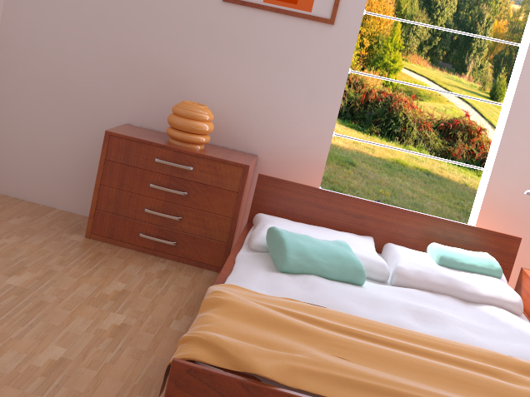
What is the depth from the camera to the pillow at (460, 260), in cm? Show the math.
Edge pixels: (426, 252), (501, 267)
Real size across the view ≈ 38.6 cm
Size in the image = √((501 − 426)² + (267 − 252)²) = 76 px
Focal length ≈ 740 px
Distance = focal length × real size ÷ size in the image = 740 × 38.6 ÷ 76 = 375.8 cm
